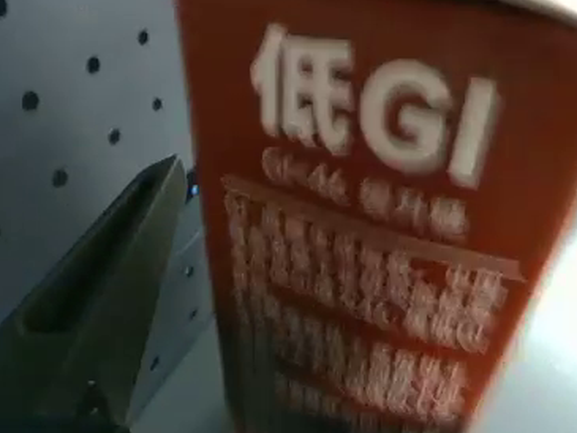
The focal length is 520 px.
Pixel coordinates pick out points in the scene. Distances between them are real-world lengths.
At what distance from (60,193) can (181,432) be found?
9.4 cm

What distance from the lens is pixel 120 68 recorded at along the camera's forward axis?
0.168m

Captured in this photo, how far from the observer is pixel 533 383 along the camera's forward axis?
7.71 inches

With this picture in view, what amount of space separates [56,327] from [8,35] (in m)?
0.081

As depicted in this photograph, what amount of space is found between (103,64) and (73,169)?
33 mm

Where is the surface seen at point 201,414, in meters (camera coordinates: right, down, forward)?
(-0.031, 0.073, 0.197)

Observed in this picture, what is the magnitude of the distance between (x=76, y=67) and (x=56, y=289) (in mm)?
86

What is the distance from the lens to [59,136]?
0.503 feet

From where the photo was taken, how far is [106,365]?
3.52 inches

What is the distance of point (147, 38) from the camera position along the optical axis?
6.94 inches

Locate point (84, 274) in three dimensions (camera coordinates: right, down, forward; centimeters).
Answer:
(-3.5, 1.0, 9.5)

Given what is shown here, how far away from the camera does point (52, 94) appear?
0.147 m

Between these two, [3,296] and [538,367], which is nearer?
[3,296]

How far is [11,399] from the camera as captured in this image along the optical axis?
7.2 centimetres

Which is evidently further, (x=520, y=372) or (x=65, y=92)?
(x=520, y=372)

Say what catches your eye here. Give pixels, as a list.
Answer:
- box (383, 144)

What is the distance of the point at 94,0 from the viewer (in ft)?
0.497
